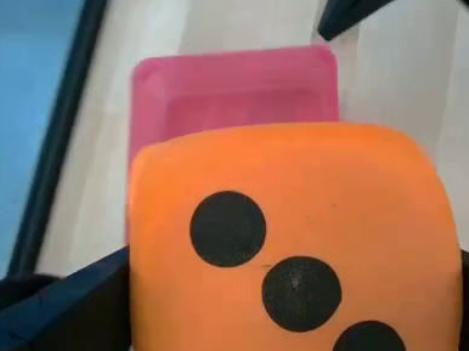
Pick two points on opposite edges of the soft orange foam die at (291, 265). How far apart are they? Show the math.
Physical size: about 7.4 cm
Opposite edges: (131, 265), (459, 265)
Size in the image = 459 - 131 = 328 px
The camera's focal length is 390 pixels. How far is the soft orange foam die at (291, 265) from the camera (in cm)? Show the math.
Depth = focal length * physical size / size in the image = 390 * 7.4 / 328 = 8.8 cm
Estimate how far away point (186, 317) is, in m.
0.084
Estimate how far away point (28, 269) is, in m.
0.418
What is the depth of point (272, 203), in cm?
8.9
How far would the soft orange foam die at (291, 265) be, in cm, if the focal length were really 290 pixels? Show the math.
Depth = focal length * physical size / size in the image = 290 * 7.4 / 328 = 6.5 cm
